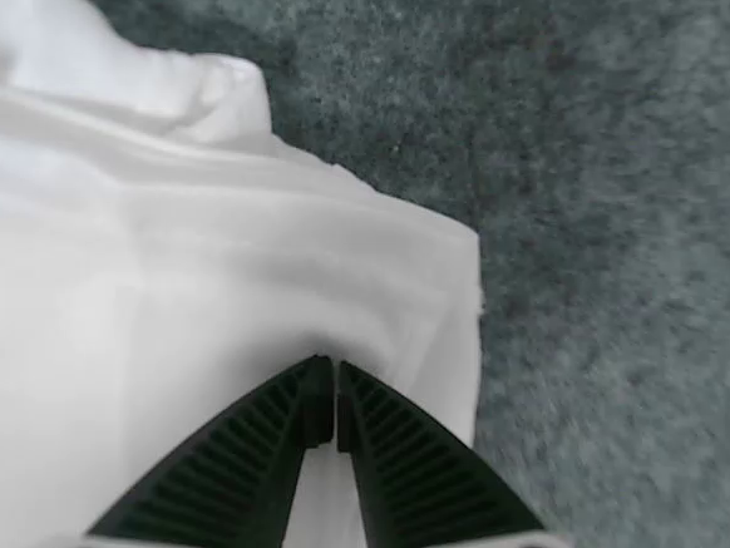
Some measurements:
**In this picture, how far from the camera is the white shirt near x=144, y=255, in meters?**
roughly 0.119 m

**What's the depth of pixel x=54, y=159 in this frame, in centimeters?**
roughly 11.1 cm

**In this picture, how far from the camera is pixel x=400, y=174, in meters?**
roughly 0.136 m

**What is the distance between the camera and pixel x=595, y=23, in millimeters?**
roughly 142 mm

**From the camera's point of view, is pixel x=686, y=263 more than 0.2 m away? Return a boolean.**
false

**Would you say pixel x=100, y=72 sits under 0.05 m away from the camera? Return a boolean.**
false

